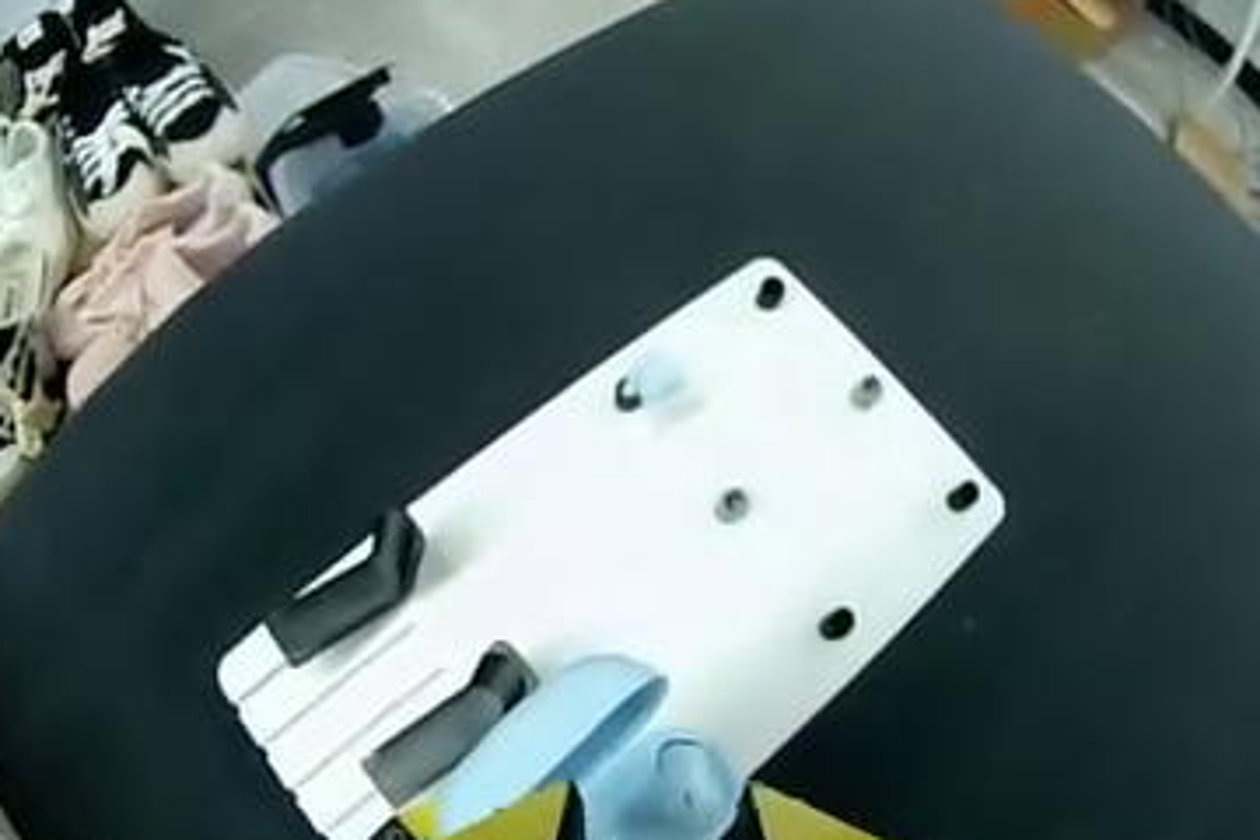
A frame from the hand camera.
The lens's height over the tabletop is 11.0 inches.
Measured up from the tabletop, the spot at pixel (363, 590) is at 1.2 inches.
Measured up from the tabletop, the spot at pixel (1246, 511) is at 0.0 inches.
